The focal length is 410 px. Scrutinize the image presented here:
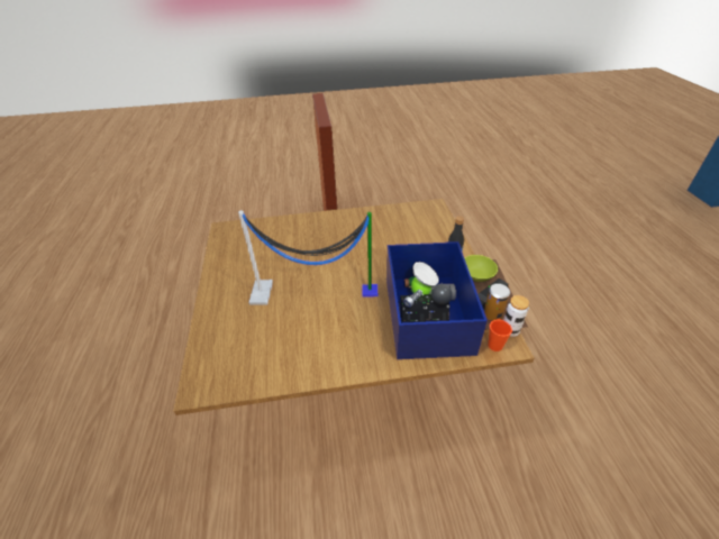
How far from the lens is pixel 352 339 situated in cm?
139.0

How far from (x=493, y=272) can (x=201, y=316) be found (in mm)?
1099

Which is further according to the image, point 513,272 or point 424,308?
point 513,272

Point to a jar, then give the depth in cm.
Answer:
(517, 313), 130.3 cm

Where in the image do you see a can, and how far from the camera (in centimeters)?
[497, 302], 137.0 centimeters

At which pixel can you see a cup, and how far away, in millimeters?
(498, 340), 1294 millimeters

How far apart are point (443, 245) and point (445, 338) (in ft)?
1.258

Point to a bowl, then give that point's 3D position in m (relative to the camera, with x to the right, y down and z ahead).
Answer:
[481, 267], at (0.482, -0.007, 1.629)

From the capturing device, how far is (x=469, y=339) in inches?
49.92

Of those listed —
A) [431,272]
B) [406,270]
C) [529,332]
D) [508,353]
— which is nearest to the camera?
[508,353]

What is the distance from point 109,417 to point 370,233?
5.234 ft

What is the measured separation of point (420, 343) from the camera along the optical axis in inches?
49.96

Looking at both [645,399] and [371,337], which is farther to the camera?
[645,399]

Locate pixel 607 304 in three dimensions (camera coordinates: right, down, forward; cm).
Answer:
(146.0, 20.9, 243.0)

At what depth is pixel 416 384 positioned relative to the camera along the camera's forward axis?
81.06 inches

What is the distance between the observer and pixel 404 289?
155.7cm

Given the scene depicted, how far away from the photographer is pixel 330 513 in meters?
1.632

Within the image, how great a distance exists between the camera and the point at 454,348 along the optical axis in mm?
1295

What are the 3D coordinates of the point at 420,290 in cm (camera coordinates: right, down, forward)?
(20.2, 6.9, 136.3)

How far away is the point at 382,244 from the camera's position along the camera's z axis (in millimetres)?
1774

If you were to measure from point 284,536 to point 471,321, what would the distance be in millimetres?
1124
